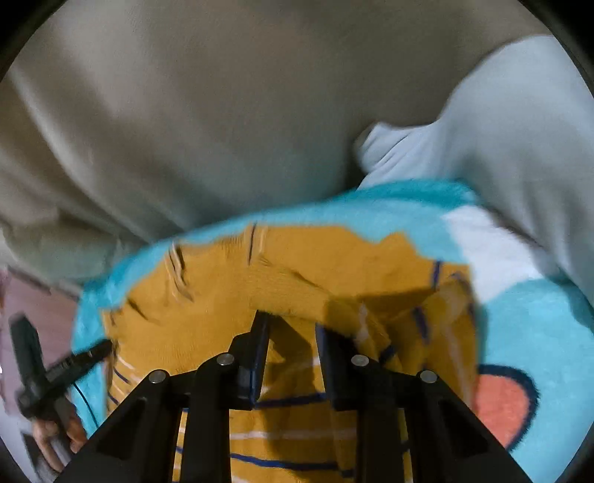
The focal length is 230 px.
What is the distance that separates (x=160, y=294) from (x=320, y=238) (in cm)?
16.6

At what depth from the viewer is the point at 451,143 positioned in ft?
0.46

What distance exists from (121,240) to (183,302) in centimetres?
30.9

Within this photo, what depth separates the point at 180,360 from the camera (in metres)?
0.15

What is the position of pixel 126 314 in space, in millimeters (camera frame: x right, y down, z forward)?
(-192, 68, 205)

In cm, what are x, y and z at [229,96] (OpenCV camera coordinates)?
(-5.2, -12.7, 14.7)

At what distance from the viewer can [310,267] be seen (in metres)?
0.14

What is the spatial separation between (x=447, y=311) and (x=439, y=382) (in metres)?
0.05

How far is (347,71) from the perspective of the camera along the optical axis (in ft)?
0.42

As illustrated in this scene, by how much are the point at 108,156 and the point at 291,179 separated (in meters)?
0.23

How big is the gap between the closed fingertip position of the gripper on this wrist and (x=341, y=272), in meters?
0.04

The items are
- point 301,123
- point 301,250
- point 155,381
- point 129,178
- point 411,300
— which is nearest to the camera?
point 155,381

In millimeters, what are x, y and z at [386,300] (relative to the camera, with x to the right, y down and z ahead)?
(51, 25, 116)

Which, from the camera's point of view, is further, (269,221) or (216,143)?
(216,143)

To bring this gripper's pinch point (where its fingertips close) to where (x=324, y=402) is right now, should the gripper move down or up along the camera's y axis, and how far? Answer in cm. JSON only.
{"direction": "down", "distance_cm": 3.8}

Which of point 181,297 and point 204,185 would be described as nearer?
point 181,297

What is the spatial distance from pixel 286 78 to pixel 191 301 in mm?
195

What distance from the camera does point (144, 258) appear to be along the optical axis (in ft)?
0.93

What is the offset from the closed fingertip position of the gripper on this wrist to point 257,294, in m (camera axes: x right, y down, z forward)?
(-0.024, -0.011, 0.016)

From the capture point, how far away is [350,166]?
0.753 ft

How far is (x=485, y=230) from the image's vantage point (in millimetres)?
109

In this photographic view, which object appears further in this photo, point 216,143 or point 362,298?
point 216,143

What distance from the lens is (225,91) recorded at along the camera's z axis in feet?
0.46

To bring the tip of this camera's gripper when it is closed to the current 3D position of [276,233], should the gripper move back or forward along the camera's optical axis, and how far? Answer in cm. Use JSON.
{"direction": "forward", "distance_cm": 2.9}

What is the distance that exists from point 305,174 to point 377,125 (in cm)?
9.5

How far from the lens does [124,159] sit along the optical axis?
0.650 ft

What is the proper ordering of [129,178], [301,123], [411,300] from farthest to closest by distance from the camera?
[129,178] > [301,123] > [411,300]
